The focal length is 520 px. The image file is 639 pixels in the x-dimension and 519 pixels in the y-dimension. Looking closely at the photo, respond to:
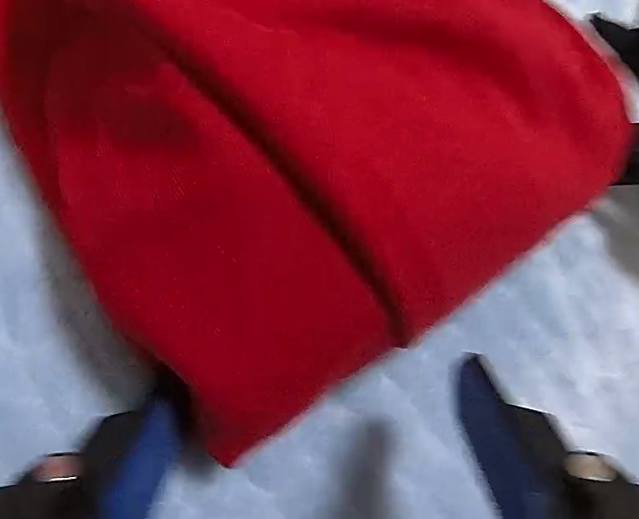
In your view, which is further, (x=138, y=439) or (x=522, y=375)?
(x=522, y=375)

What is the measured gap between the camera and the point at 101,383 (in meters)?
0.12

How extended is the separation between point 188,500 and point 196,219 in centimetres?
7.1

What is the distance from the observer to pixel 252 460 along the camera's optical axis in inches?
5.11

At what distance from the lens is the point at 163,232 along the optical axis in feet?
0.36

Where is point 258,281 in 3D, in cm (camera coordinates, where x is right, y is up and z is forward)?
(-1.3, -0.5, 10.8)

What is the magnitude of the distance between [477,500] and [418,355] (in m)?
0.05

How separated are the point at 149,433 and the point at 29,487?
0.03m

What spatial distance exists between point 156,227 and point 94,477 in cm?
5.7

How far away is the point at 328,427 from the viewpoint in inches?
5.65

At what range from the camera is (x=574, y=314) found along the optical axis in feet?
0.69

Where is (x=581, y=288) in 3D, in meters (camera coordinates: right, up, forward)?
(0.123, -0.015, 0.220)

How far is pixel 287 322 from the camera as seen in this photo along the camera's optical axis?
10.7 centimetres

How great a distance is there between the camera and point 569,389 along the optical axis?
185 millimetres

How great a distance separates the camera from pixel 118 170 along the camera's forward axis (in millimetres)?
116

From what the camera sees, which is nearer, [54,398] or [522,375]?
[54,398]

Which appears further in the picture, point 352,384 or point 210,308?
point 352,384
